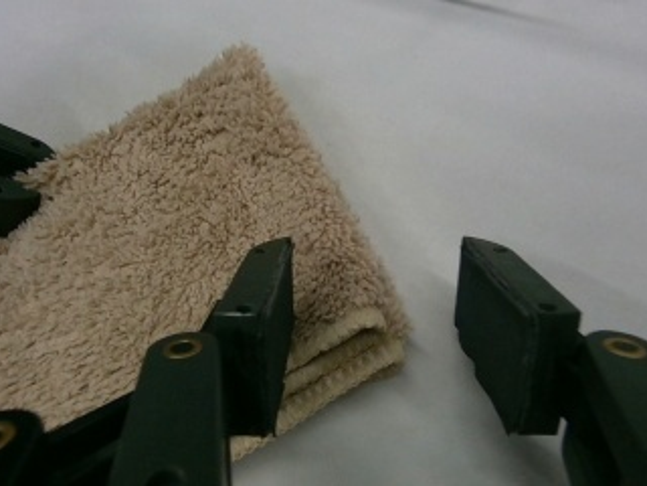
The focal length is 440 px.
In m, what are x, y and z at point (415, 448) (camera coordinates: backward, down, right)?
(-0.102, 0.048, 0.022)

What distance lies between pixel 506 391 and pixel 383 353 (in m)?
0.024

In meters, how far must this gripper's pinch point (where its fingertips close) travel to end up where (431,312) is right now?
0.020

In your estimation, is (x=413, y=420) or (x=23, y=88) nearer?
(x=413, y=420)

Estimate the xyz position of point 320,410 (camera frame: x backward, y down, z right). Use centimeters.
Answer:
(-11.2, 4.3, -0.1)

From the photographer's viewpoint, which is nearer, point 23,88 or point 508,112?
point 508,112

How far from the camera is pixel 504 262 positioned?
0.084m

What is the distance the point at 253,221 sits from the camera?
0.375 feet

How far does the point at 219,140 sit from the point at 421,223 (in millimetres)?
73

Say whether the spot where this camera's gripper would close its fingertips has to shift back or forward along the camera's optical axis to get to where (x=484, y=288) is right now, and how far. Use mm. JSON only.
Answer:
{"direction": "back", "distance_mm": 29}

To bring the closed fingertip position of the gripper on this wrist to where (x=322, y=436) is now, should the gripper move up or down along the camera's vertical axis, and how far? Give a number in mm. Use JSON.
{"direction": "down", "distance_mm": 40}

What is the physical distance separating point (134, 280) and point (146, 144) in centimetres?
6.6

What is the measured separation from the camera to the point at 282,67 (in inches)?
7.37

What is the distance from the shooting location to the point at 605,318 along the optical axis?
105 mm

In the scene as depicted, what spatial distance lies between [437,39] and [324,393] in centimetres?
14.5

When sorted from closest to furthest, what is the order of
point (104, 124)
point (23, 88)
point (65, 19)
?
point (104, 124), point (23, 88), point (65, 19)

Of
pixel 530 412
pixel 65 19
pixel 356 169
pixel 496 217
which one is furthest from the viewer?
pixel 65 19

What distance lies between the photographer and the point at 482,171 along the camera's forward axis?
136 mm

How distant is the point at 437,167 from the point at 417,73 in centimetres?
4.6

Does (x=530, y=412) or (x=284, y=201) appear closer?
(x=530, y=412)

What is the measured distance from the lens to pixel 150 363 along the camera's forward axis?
0.065 metres

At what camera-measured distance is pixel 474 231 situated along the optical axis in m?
0.126

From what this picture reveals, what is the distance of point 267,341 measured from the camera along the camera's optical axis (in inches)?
2.75

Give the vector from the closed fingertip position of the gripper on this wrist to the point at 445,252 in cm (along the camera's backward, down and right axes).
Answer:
(-1.3, -0.6, 2.3)

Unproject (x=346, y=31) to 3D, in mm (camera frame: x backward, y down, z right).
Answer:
(-189, -91, 10)

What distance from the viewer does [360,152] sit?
15.2cm
